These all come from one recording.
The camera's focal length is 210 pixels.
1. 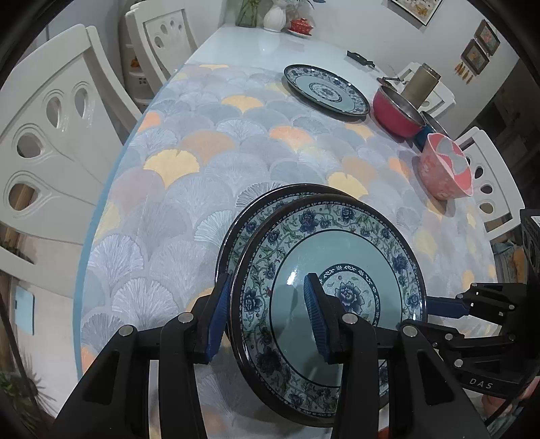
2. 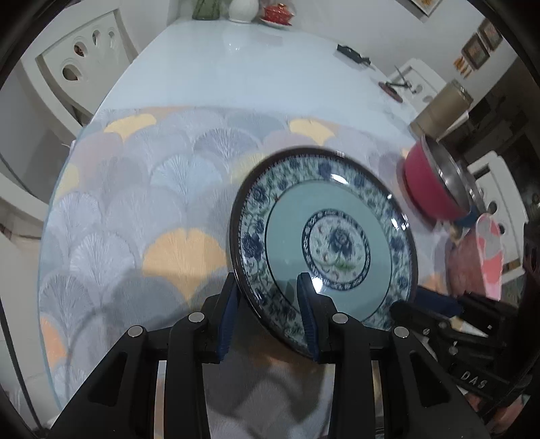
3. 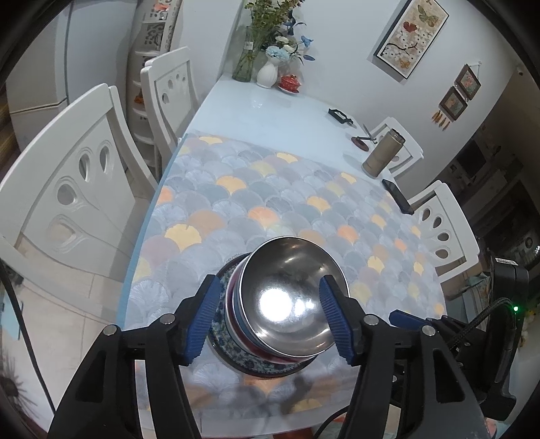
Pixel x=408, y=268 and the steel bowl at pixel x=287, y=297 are 424 mm apart.
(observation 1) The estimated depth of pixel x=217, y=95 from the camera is 247 mm.
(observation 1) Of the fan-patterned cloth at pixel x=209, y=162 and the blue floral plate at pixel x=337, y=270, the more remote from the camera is the fan-patterned cloth.
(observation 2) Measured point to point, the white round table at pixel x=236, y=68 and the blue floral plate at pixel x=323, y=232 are 283 mm apart.
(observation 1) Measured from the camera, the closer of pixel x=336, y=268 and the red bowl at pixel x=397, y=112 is pixel x=336, y=268.
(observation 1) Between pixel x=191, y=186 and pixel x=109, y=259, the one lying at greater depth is pixel x=191, y=186.
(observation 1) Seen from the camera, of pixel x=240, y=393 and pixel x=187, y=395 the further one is pixel x=240, y=393.
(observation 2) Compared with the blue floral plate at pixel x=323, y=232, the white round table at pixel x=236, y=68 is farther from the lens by 97 mm.
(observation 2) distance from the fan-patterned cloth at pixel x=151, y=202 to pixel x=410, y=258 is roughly 227 mm
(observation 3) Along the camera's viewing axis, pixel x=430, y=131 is 1046 mm out.
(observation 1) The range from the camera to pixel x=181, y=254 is 151 mm.
